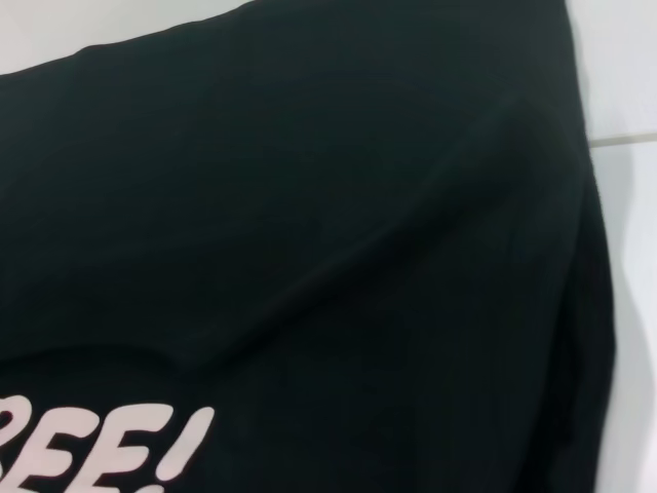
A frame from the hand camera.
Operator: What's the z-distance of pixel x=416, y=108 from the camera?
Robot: From where the picture was taken, pixel x=416, y=108 is about 37 cm away.
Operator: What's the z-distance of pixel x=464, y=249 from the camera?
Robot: From where the picture was taken, pixel x=464, y=249 is about 29 cm away.
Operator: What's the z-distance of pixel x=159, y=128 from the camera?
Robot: From where the picture was taken, pixel x=159, y=128 is about 45 cm away.
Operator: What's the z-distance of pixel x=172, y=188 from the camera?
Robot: From where the picture was taken, pixel x=172, y=188 is about 40 cm away.
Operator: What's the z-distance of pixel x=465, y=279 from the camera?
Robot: From where the picture was taken, pixel x=465, y=279 is about 28 cm away.
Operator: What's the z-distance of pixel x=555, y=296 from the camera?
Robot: From where the picture was taken, pixel x=555, y=296 is about 27 cm away.
